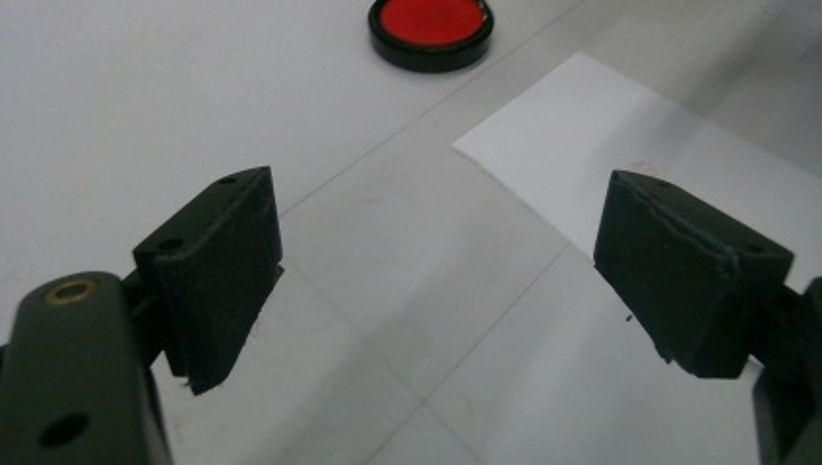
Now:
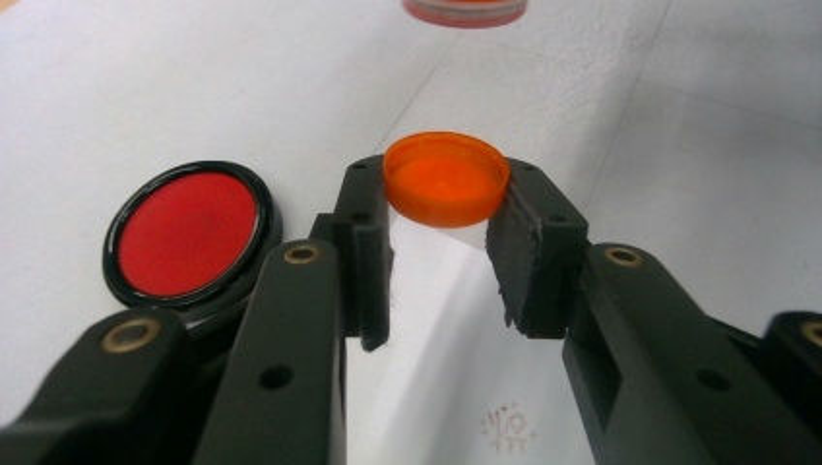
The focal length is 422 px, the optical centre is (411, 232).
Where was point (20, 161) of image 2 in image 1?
out of view
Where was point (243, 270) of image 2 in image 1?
[472, 42]
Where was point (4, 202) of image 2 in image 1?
out of view
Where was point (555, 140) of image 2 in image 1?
[705, 38]
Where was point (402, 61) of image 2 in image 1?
out of view
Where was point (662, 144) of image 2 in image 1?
[792, 58]
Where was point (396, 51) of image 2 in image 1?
out of view
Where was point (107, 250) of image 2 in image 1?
[374, 10]
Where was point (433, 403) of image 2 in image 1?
[593, 151]
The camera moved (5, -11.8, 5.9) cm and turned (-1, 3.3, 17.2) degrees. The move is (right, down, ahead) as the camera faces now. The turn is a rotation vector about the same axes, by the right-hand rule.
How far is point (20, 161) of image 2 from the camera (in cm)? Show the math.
In image 1: out of view, so can't triangulate
Depth ~ 21.1 cm
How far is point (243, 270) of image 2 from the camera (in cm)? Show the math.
In image 1: (472, 42)
Lens distortion: small
Corrected for the turn = (472, 42) rotated by (1, -3.3, -17.2) degrees = (388, 28)
Disparity in y = 28 - 270 = -242 px
Pixels from centre = 28 - 232 = -204 px
Depth = (focal length * move down - pixels from centre * move ahead) / disparity = (422 * (-11.8) - (-204) * 5.9) / (-242) = (-4979.6 - (-1203.6)) / (-242) = -3776 / (-242) = 15.6 cm
